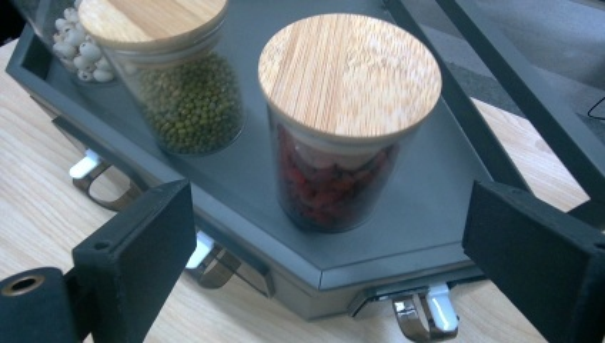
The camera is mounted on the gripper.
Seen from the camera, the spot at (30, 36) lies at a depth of 20.1 cm.
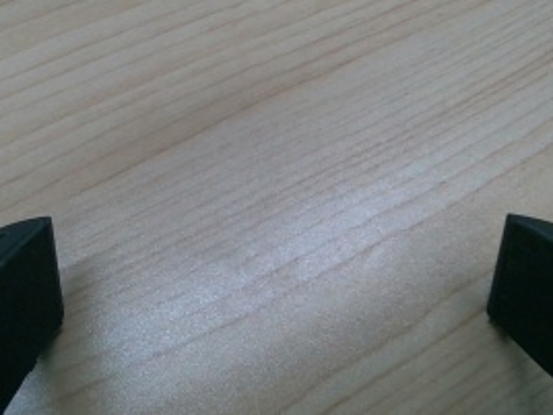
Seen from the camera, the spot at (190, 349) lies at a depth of 9.9 cm.
